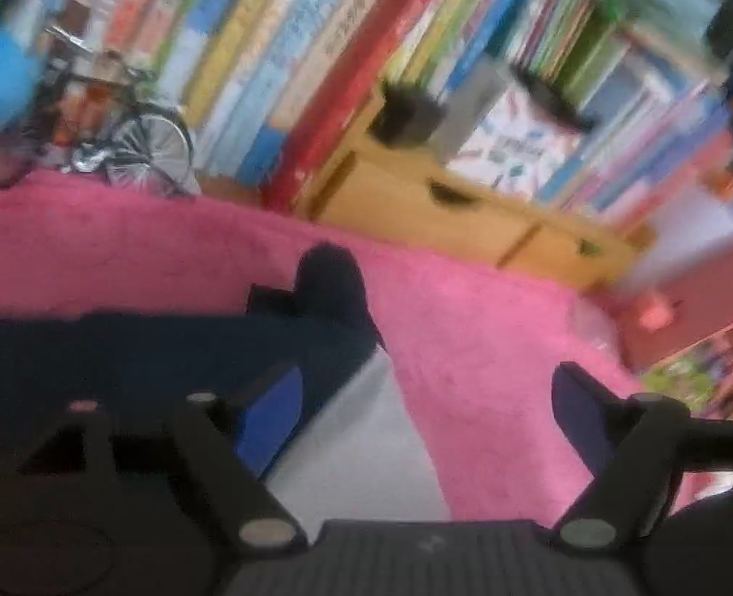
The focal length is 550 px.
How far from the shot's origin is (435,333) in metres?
0.451

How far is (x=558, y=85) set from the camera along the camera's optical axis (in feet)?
1.626

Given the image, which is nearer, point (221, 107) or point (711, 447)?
point (711, 447)

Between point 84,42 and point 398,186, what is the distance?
27.1 centimetres

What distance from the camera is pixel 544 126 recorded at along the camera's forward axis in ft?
1.473

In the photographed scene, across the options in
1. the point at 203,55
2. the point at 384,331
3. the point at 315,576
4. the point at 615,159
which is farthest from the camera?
the point at 615,159

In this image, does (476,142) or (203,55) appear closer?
(203,55)

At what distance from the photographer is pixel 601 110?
19.58 inches

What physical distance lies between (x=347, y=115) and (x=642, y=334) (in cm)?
46.6

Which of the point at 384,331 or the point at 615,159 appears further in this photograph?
the point at 615,159

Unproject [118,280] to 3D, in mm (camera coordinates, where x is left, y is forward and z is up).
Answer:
(148, 300, 7)

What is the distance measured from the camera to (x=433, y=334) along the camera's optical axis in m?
0.450

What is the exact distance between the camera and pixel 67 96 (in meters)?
0.304

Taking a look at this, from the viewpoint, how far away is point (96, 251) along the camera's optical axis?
301mm

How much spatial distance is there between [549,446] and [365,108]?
316 millimetres

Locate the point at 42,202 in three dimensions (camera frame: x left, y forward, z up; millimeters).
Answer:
(203, 292, 53)

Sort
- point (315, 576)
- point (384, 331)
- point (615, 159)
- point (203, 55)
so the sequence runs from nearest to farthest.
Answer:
point (315, 576) < point (203, 55) < point (384, 331) < point (615, 159)

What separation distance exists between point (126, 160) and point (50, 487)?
0.318 meters

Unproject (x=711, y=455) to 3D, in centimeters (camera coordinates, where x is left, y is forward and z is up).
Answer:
(-6.3, 8.4, -3.1)

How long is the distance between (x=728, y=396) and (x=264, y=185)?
0.696 m

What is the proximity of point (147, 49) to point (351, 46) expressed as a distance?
146 millimetres

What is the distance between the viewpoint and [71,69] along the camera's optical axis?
0.967 ft

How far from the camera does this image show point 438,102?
1.458ft
